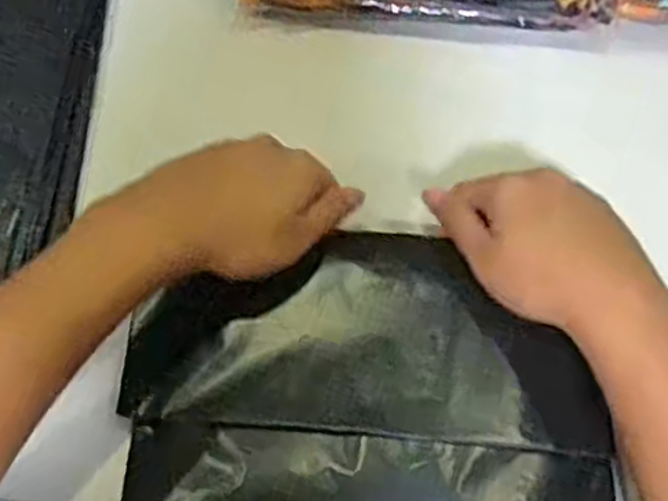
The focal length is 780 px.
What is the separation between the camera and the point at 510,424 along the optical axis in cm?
44.2

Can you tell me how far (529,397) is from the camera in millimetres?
442

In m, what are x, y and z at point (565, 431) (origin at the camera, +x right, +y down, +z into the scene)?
(0.130, 0.102, 0.431)

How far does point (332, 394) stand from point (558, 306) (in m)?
0.140

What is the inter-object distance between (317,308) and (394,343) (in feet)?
0.165

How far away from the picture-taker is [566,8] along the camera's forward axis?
0.538 meters

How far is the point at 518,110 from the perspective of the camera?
0.612 metres

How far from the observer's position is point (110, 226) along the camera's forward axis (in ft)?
1.233

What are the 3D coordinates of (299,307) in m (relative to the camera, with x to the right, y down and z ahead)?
(-0.020, 0.034, 0.460)

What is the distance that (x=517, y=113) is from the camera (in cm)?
61.1

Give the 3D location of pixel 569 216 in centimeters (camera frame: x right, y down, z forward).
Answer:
(12.8, -1.8, 42.2)

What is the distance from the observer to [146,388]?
0.451 metres

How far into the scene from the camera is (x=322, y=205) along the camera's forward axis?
1.484 ft

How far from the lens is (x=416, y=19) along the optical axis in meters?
0.559
